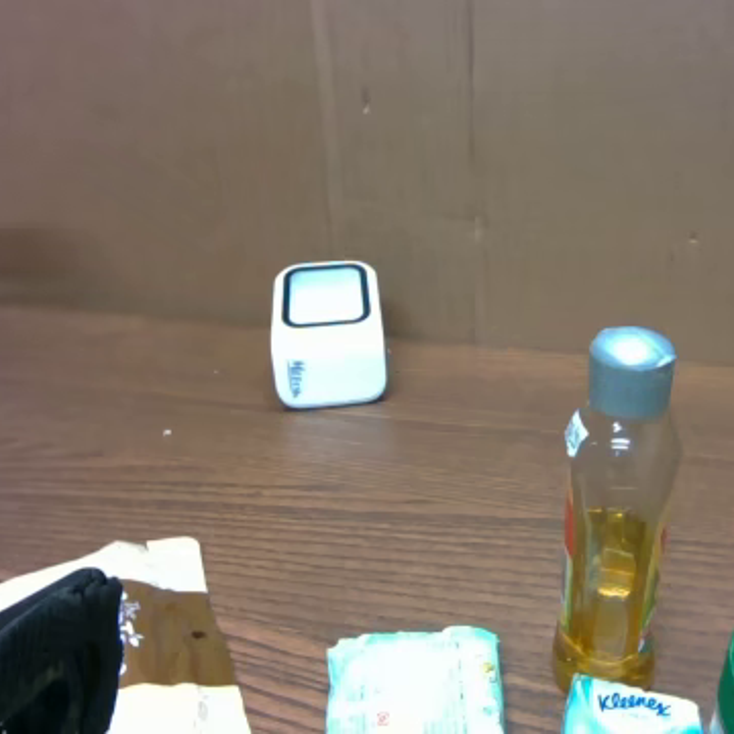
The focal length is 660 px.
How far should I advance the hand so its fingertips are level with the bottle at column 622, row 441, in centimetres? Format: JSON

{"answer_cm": 13.7}

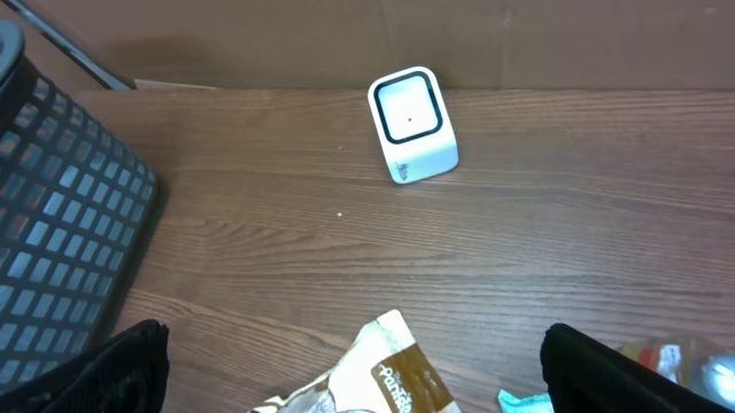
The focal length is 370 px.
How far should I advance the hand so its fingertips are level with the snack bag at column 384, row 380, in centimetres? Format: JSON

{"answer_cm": 20.2}

